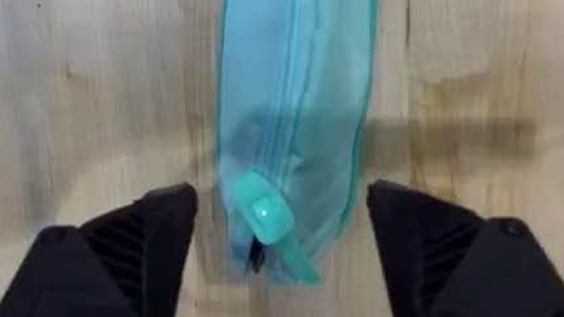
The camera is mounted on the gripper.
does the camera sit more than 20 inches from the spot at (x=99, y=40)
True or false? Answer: False.
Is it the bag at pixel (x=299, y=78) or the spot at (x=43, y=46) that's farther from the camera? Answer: spot at (x=43, y=46)
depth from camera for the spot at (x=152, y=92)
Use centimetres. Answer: 29.7
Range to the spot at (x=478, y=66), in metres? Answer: 0.277
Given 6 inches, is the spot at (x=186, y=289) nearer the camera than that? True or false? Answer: False.
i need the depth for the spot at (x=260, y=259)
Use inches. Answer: 8.9
